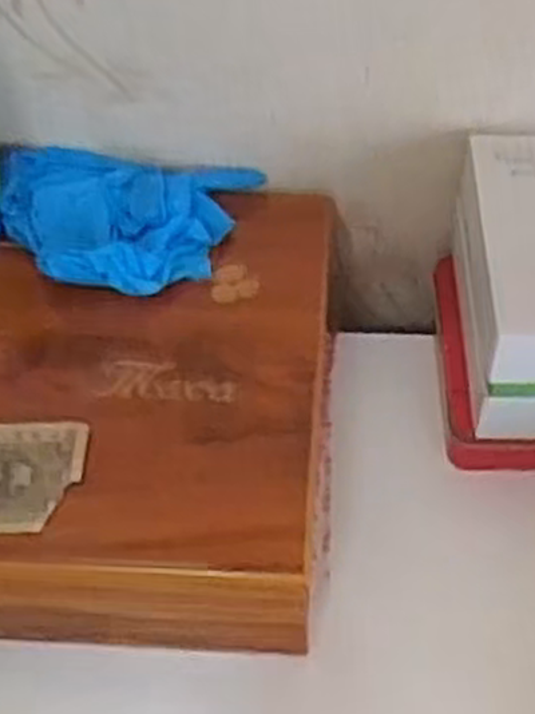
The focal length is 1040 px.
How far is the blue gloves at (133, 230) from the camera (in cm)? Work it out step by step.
Edge pixels: (3, 152), (266, 182)
Actual span ≈ 12.4 cm
Apparent span = √((266 − 3)² + (182 − 152)²) = 265 px
Distance = focal length × actual span / apparent span = 1040 × 12.4 / 265 = 48.7 cm
